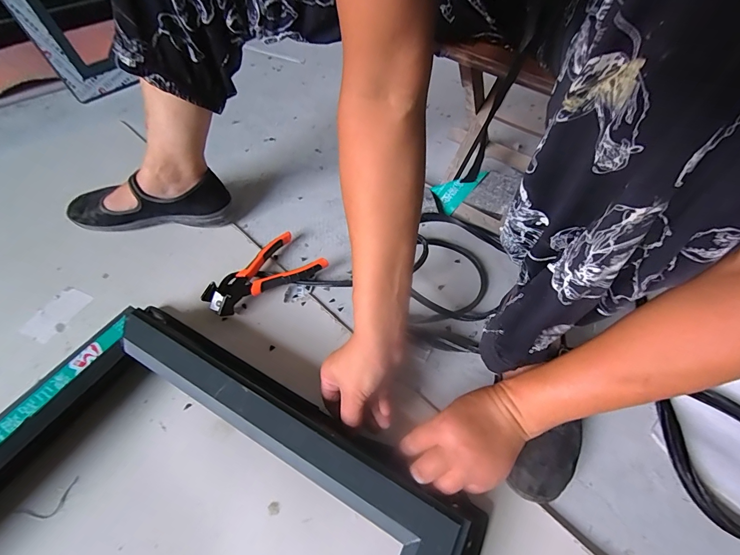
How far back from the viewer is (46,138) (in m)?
0.787

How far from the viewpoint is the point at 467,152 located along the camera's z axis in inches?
24.26

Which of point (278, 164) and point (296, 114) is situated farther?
point (296, 114)

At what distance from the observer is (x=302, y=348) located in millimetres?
489

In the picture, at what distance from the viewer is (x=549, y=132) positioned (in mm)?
225

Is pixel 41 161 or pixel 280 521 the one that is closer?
pixel 280 521

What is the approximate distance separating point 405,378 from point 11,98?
108.8 centimetres

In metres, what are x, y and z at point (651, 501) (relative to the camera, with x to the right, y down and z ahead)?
(0.304, 0.242, 0.389)

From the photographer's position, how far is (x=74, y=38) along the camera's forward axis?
956 mm

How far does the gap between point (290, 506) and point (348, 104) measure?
15.30 inches

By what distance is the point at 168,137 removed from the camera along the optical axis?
1.600ft

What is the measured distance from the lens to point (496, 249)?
591 millimetres

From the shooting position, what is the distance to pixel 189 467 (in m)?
0.388

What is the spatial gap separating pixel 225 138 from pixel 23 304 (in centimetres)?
46.0

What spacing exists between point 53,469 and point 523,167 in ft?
2.794

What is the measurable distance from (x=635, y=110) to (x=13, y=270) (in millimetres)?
770

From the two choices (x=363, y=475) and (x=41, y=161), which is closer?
(x=363, y=475)

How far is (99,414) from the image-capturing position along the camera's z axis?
0.416 metres

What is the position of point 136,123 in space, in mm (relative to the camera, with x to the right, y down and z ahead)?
(-539, -355, 836)

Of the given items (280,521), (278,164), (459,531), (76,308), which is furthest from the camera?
(278,164)

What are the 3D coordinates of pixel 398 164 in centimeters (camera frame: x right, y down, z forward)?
(2.6, -10.0, 32.1)

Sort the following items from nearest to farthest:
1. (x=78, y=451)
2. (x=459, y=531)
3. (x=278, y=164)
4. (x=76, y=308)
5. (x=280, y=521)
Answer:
(x=459, y=531)
(x=280, y=521)
(x=78, y=451)
(x=76, y=308)
(x=278, y=164)

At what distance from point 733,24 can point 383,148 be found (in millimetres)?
221
